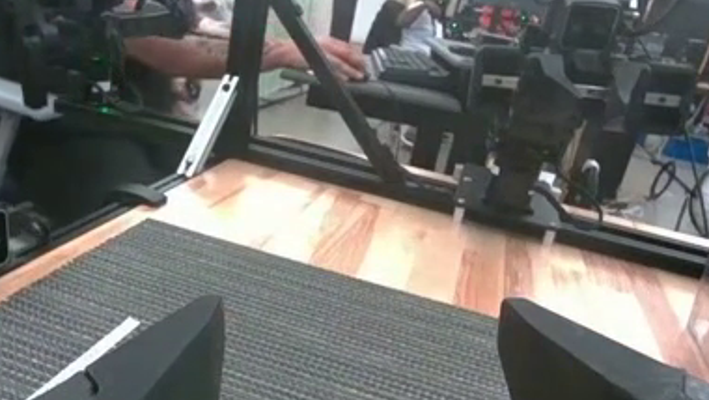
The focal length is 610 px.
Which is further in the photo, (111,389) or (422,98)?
(422,98)

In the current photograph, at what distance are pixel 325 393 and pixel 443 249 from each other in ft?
1.019

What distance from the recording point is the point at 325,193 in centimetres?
76.1

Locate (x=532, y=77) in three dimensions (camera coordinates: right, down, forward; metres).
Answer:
(0.159, -0.110, 0.564)

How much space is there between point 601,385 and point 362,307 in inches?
16.90

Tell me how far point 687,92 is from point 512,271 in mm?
228

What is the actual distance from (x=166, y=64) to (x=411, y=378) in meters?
0.661

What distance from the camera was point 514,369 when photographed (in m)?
0.102

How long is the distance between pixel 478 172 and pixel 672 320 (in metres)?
0.299

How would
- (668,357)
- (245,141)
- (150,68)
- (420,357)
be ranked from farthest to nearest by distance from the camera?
(150,68) > (245,141) > (668,357) > (420,357)

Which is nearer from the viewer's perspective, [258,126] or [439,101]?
[258,126]

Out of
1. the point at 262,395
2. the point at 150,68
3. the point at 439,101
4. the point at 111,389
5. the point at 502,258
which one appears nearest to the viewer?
the point at 111,389

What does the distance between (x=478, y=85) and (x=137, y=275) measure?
350mm

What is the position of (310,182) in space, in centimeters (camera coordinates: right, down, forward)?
(-5.8, -2.3, 79.1)

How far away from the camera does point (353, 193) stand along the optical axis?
78.1cm

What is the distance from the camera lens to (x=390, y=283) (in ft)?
1.823

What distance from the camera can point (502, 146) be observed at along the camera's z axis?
73.8 centimetres

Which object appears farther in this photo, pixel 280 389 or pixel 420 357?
pixel 420 357

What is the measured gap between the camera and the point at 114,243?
20.37 inches

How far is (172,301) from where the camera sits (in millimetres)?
446

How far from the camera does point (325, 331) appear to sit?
454 millimetres

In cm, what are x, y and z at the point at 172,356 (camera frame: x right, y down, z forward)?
(-2.4, 2.0, 7.8)

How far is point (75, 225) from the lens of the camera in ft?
1.768
